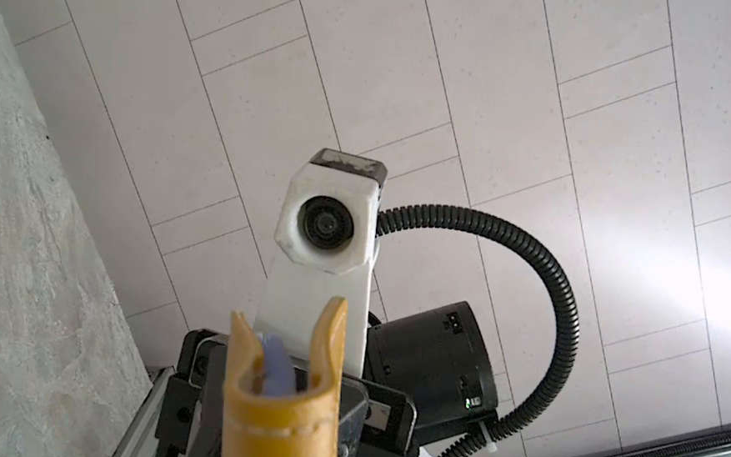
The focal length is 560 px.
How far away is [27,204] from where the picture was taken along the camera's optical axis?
488 mm

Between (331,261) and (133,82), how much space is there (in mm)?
506

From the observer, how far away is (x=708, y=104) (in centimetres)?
66.5

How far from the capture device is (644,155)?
0.674 m

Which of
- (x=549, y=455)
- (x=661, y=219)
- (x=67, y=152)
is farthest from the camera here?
(x=549, y=455)

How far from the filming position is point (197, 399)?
23.1 centimetres

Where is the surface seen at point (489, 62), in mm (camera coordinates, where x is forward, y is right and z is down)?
(645, 127, -164)

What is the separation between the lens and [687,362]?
735mm

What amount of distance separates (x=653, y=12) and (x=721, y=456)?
0.492m

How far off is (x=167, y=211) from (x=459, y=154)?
352mm

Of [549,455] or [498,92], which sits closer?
[498,92]

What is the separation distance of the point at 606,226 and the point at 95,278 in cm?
58.2

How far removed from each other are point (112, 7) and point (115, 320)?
1.073 feet

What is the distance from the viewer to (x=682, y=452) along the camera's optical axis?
741 millimetres

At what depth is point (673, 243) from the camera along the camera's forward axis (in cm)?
69.9

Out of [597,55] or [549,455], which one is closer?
[597,55]

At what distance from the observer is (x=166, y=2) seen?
1.995 ft

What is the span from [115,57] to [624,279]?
2.101 feet

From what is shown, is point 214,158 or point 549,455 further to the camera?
point 549,455

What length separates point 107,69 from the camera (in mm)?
618

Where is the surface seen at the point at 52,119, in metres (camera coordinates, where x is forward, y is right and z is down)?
(0.622, -0.371, -0.119)

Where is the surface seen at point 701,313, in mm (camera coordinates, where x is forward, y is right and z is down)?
(721, 389, 99)

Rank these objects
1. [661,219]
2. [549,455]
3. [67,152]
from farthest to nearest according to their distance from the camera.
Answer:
[549,455] → [661,219] → [67,152]
